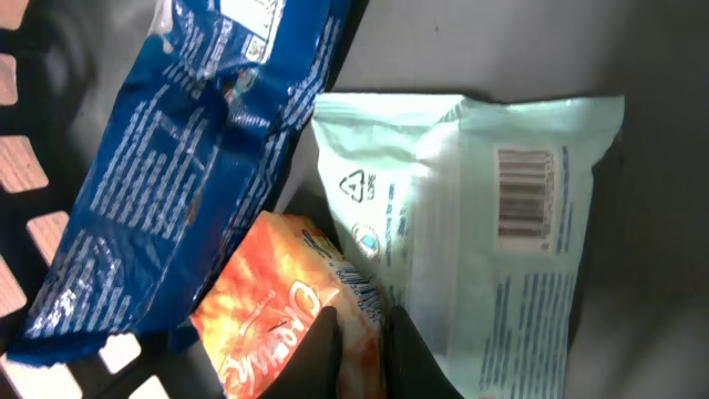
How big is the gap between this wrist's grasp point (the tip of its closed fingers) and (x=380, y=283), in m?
0.015

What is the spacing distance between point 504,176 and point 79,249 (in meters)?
0.122

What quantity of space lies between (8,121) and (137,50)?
4.8 centimetres

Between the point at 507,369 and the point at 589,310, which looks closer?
the point at 507,369

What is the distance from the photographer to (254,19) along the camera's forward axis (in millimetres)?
97

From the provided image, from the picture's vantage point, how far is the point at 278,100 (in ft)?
0.377

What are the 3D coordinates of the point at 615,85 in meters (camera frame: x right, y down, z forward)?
(0.075, -0.033, 0.103)

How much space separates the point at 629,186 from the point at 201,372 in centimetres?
17.6

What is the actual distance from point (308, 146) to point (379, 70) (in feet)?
0.114

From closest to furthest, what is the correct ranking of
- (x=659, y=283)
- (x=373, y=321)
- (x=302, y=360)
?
(x=302, y=360)
(x=373, y=321)
(x=659, y=283)

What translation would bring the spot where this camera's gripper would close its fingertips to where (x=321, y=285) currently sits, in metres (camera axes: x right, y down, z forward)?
(-0.009, -0.011, 0.003)

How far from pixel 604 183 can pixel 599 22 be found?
0.153 ft

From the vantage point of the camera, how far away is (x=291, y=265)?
0.341 feet

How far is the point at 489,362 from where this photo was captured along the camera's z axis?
9.7 cm

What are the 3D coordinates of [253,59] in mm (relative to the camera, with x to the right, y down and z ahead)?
(-30, -40, 102)

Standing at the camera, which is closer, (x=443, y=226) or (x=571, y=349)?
(x=443, y=226)

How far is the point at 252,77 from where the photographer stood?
0.365 feet

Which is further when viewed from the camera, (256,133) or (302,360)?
(256,133)

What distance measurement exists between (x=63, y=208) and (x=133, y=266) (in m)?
0.048

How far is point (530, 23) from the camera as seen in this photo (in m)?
0.104

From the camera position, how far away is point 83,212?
0.343ft

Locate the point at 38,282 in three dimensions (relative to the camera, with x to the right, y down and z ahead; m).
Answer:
(-0.104, 0.027, 0.116)

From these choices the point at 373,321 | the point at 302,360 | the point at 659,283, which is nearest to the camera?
the point at 302,360

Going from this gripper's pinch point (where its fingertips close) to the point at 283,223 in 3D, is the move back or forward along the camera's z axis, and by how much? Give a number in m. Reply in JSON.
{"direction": "forward", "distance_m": 0.019}

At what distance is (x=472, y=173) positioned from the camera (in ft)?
0.316

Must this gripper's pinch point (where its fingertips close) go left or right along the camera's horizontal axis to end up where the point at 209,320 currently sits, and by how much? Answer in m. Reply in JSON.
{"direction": "left", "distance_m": 0.046}

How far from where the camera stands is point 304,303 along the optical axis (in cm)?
9.9
